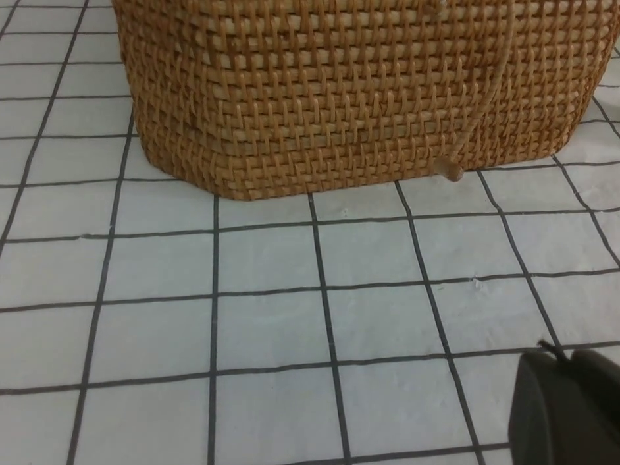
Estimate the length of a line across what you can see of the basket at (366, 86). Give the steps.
True size ~ 23.8 cm
Edge pixels: (133, 100), (588, 100)
Size in pixels = 588 - 133 = 455 px
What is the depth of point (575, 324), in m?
0.260
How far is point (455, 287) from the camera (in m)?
0.270
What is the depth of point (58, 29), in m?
0.409
